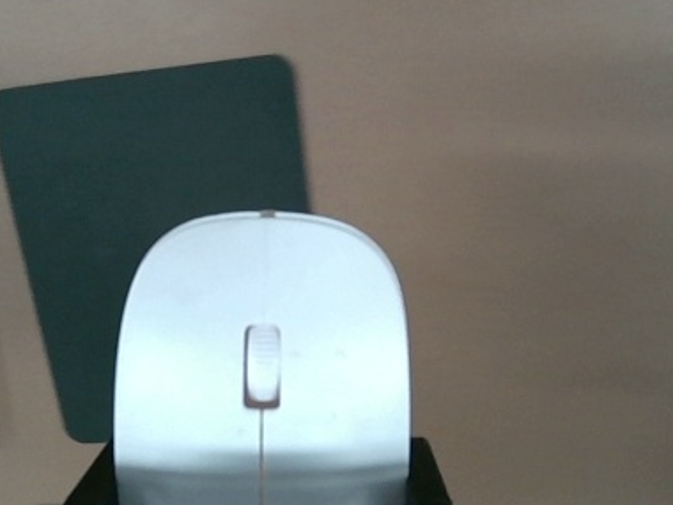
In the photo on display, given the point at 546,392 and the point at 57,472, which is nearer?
the point at 546,392

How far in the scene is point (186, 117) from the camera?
1.105 feet

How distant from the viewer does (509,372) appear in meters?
0.37

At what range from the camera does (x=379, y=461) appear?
0.13 m

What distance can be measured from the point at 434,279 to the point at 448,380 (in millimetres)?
57

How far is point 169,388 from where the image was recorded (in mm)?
129

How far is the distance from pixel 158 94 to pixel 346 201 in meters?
0.11

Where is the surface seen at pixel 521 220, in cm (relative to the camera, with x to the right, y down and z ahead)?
(9.1, -1.6, 34.1)

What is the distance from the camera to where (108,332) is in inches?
14.81

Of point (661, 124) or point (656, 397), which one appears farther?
point (656, 397)

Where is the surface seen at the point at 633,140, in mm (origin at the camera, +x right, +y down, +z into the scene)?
(139, -53, 326)

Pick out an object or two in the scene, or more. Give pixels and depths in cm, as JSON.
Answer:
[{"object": "white mouse", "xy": [264, 403], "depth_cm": 13.0}]

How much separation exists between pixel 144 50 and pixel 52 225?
10.7cm

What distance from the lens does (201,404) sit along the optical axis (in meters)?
0.13

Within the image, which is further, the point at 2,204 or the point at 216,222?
the point at 2,204

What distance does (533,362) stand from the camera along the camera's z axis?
1.192 feet

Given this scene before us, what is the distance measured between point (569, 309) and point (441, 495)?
240 millimetres

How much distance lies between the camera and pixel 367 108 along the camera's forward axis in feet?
1.08
